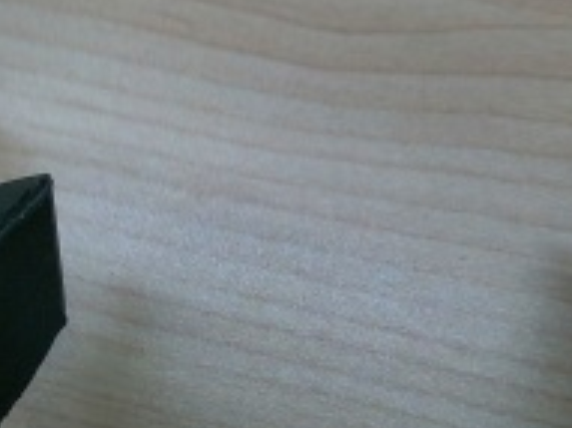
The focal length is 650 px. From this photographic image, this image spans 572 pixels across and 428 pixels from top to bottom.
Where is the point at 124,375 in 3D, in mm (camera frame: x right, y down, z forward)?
(-26, 26, 109)

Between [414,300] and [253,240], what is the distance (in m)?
0.029

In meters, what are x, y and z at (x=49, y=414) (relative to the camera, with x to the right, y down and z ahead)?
(-0.038, 0.032, 0.108)

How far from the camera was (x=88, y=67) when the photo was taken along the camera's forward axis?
0.414 feet

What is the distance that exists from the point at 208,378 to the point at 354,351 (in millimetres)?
24

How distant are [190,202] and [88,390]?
3.5cm

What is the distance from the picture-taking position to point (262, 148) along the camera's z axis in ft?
0.392

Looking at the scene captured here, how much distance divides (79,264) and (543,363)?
0.260 feet

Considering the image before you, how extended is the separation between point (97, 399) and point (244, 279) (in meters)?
0.030

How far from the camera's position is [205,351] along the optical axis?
10.9cm

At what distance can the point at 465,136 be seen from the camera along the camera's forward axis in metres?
0.118

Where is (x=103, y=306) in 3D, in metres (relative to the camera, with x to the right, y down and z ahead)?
(-0.031, 0.016, 0.112)

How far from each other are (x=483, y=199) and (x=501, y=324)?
2.2 centimetres

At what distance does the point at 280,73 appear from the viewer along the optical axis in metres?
0.124

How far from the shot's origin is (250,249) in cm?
11.4

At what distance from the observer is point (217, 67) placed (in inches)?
4.91

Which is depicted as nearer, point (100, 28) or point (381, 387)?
point (381, 387)

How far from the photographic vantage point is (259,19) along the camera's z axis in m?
0.128

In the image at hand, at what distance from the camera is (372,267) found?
0.112 metres
